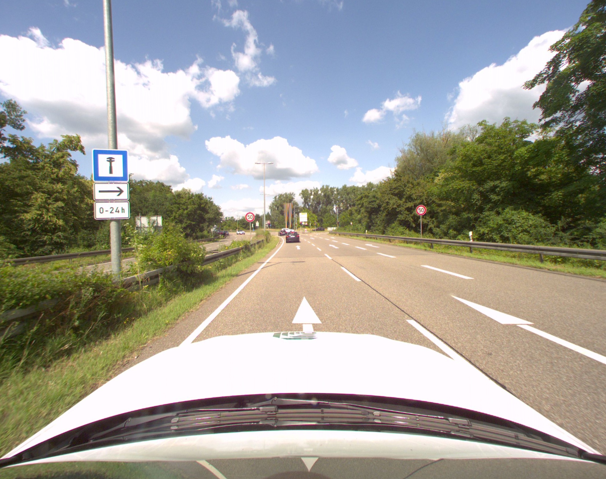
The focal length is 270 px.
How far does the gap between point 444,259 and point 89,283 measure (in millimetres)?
13647

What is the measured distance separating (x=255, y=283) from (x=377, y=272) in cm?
448

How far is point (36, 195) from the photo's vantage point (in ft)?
68.7

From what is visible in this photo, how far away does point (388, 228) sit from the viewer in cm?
3409

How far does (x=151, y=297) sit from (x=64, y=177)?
26602 millimetres

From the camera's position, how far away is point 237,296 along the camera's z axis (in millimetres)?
6267

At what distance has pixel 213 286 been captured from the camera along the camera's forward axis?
22.9 ft

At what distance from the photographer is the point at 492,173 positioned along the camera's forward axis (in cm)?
1822

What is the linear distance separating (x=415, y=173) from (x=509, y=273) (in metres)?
41.6

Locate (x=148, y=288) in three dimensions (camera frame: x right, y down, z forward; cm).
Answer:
(-328, 101, 551)

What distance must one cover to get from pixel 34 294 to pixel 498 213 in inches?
883

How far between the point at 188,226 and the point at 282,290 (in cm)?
4321

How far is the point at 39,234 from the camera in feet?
71.4

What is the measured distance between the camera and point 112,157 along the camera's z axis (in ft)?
16.1

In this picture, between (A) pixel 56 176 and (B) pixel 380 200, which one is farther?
(B) pixel 380 200

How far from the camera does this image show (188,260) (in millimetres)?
6942

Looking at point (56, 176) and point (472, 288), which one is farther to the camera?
point (56, 176)

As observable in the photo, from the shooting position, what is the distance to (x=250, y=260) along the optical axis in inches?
519

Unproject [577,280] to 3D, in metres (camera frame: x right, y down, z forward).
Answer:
(7.85, 1.14, 8.06)

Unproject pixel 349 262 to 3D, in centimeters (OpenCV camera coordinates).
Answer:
(214, 106, 1246)

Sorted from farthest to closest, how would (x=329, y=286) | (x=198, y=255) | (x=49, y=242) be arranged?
(x=49, y=242) → (x=329, y=286) → (x=198, y=255)

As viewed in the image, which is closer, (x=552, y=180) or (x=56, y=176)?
(x=552, y=180)

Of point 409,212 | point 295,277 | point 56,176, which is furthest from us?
point 409,212
